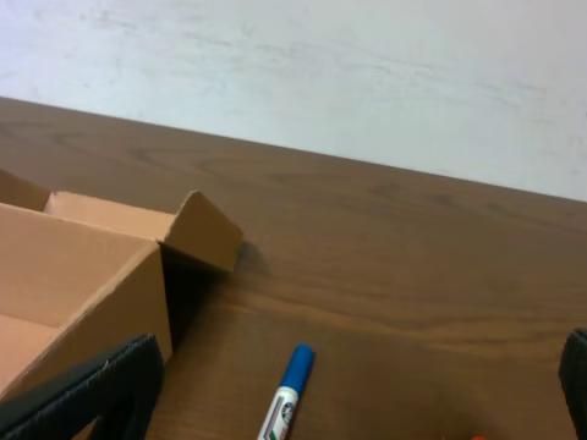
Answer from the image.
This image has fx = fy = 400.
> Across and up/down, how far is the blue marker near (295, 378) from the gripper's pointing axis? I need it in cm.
left by 4, then down by 14
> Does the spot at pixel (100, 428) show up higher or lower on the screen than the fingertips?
lower
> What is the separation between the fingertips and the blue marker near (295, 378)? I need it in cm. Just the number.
19
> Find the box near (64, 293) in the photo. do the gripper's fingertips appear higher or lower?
lower
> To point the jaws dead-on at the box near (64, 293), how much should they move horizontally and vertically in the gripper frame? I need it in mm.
left by 190, then down by 84
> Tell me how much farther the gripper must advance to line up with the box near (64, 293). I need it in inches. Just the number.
6
